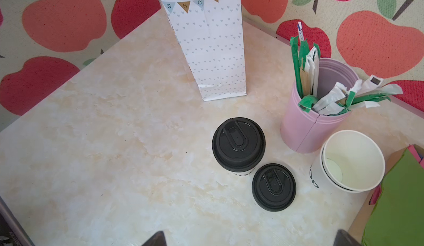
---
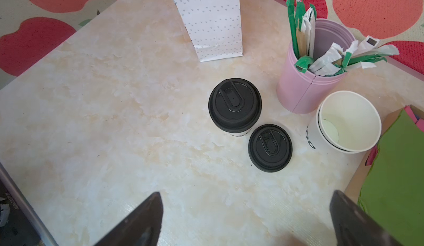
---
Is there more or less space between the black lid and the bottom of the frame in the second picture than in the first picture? more
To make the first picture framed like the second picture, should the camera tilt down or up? down
